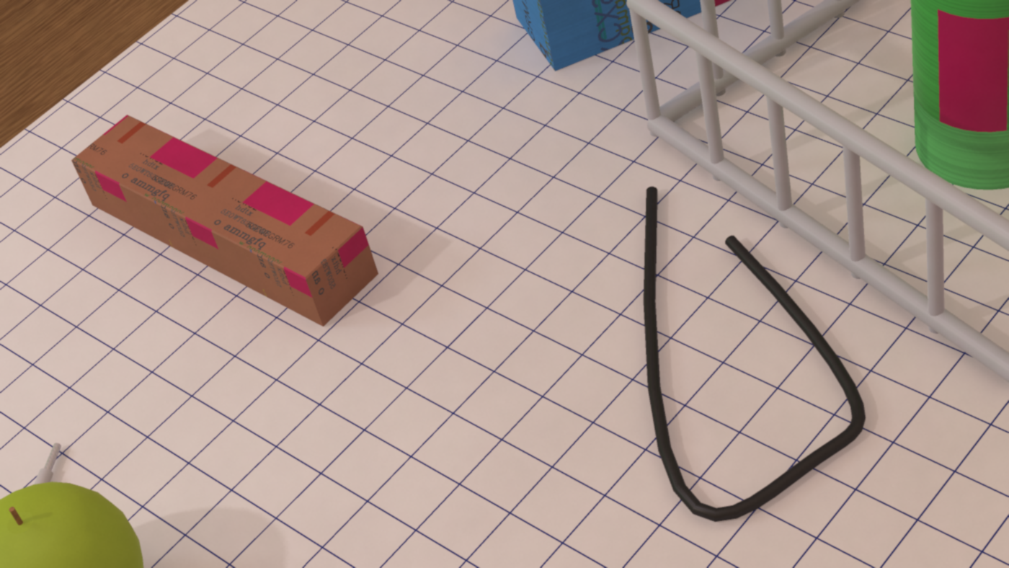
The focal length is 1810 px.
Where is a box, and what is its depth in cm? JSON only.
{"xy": [228, 218], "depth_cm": 97.2}
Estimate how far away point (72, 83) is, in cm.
246.5
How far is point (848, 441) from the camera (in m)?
0.84
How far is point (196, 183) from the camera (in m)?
1.00
